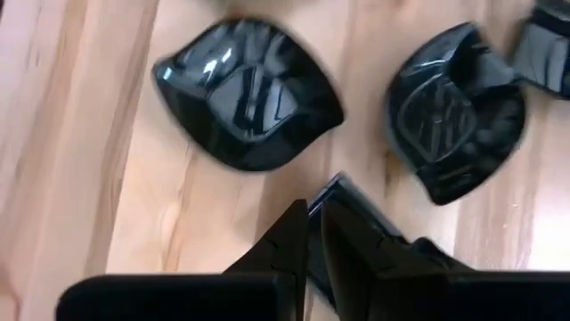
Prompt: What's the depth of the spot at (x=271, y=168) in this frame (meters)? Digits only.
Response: 0.164

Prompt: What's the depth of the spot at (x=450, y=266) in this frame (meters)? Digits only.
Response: 0.169

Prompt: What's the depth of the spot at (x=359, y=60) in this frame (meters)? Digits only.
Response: 0.194

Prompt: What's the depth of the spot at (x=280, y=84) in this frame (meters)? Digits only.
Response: 0.166

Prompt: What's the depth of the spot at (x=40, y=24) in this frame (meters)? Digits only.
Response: 0.187

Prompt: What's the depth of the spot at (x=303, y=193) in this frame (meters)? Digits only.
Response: 0.188

